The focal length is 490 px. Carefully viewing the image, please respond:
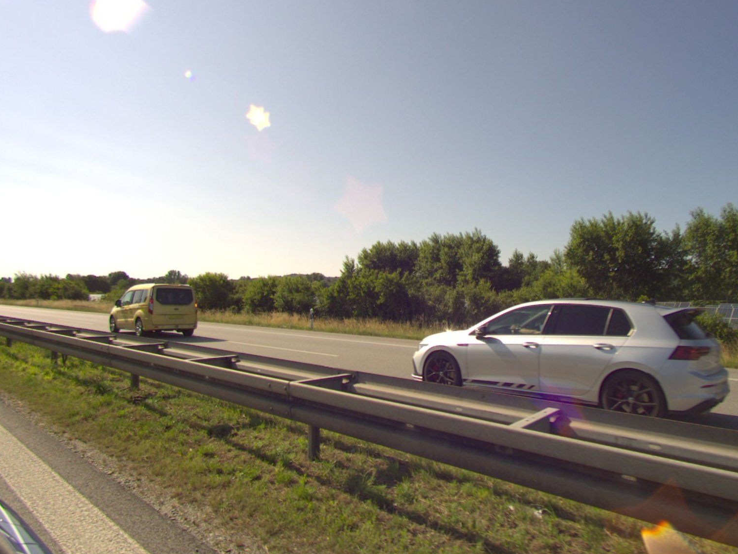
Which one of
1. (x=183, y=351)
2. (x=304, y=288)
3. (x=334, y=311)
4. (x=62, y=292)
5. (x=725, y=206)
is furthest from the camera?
(x=62, y=292)

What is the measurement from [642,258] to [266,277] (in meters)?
52.8

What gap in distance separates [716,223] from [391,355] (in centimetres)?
6496

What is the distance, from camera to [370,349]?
14.6 m

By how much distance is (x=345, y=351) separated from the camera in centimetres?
1391

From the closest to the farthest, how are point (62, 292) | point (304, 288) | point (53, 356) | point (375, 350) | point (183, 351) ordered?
1. point (53, 356)
2. point (183, 351)
3. point (375, 350)
4. point (304, 288)
5. point (62, 292)

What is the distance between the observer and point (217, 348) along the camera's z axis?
47.0ft

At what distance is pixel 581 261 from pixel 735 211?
2019 centimetres

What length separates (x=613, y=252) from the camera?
70.6 metres

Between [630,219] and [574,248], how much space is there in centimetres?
891

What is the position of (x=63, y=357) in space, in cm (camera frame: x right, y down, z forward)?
(-652, 168, 1083)

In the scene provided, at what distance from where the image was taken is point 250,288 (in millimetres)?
48761

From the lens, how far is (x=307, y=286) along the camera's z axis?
140 ft

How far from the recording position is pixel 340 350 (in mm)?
13938

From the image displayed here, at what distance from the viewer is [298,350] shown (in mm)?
13973

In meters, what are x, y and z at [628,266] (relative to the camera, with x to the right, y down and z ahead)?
(38.66, -1.45, 70.85)

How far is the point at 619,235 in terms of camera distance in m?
69.4

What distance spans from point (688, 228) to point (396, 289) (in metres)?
52.3

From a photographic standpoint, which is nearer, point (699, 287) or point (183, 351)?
point (183, 351)

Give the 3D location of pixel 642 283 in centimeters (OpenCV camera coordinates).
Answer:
(3971, 96, 6868)

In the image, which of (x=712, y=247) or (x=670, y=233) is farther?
(x=670, y=233)

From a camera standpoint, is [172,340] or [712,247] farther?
[712,247]

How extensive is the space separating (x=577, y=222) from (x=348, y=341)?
6488 cm
